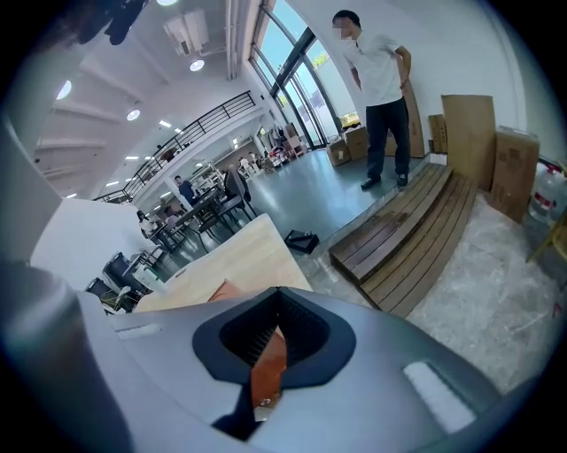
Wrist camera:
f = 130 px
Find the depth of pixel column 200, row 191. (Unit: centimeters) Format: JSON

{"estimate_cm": 384.4}

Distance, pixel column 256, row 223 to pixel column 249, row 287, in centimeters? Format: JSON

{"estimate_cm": 39.7}

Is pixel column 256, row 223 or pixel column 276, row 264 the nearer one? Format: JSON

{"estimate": "pixel column 276, row 264"}

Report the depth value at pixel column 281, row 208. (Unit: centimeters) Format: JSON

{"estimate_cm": 184.7}

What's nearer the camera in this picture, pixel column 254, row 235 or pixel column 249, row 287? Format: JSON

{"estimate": "pixel column 249, row 287"}

